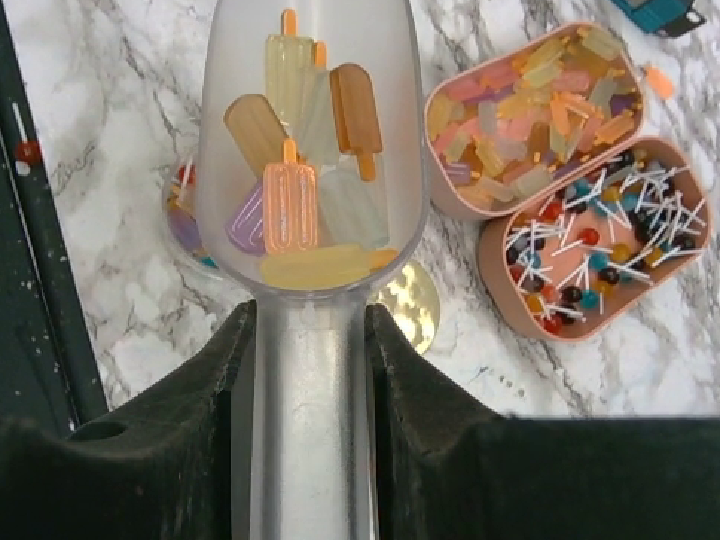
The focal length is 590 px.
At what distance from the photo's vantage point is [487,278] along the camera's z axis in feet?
1.38

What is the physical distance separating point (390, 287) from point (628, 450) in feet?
1.21

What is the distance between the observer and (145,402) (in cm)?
8.6

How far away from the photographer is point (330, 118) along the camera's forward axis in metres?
0.14

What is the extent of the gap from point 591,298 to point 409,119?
1.161ft

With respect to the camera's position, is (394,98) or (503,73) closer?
(394,98)

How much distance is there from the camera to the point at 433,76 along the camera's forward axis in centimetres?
44.1

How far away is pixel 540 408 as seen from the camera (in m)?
0.45

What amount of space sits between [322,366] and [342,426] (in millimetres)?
13

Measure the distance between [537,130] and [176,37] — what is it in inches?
10.70

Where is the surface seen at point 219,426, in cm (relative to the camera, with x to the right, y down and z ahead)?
(-1.9, 2.1, 8.1)

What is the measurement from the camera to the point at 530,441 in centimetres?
3.3

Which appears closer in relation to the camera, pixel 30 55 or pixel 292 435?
pixel 292 435

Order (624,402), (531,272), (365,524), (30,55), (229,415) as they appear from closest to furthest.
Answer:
(229,415)
(365,524)
(30,55)
(531,272)
(624,402)

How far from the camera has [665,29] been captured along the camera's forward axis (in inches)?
19.56

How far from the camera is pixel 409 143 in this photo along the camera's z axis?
13.8 cm

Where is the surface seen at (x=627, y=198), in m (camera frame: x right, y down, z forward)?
(0.213, -0.057, 0.467)
